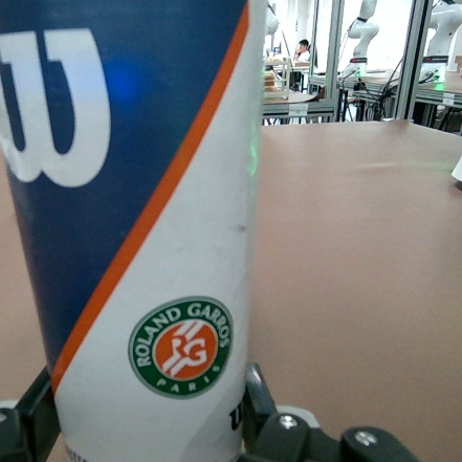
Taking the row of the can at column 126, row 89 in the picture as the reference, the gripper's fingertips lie below it.
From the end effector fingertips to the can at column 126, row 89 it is 128 millimetres.
